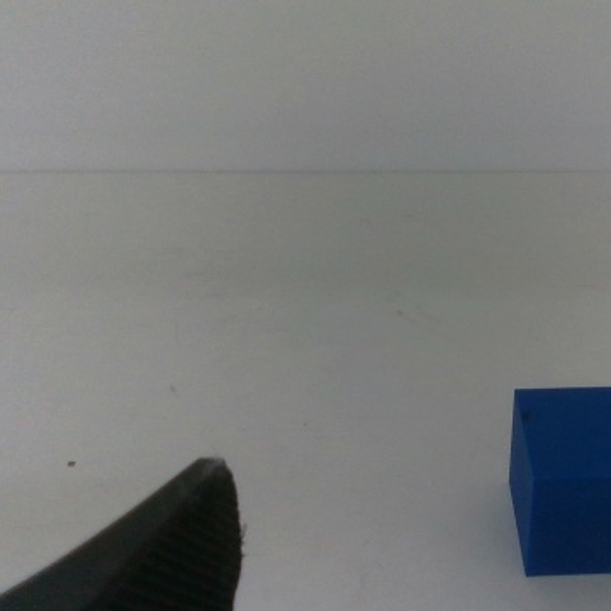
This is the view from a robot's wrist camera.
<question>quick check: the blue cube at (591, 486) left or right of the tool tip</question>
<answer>Right</answer>
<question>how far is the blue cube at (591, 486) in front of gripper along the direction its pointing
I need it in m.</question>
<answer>0.122 m</answer>
